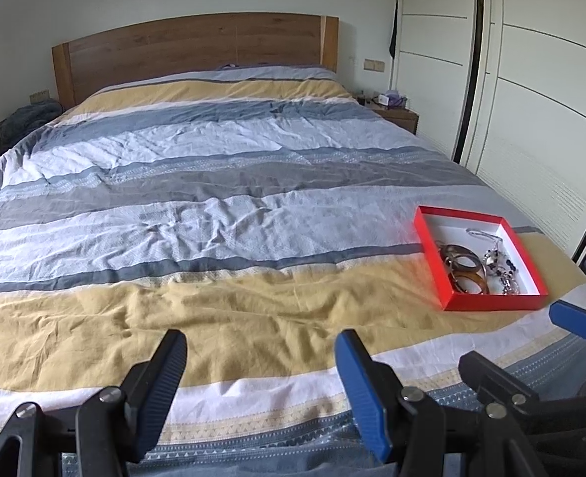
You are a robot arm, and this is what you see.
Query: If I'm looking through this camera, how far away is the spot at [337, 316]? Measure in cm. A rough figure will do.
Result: 37 cm.
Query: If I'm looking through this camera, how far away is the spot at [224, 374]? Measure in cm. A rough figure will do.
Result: 28 cm.
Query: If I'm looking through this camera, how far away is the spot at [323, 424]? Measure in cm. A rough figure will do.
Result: 24 cm.
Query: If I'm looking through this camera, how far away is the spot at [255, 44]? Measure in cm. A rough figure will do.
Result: 164 cm.
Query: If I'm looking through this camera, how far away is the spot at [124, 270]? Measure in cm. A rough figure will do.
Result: 39 cm.
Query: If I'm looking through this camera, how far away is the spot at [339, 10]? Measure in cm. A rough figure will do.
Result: 165 cm.
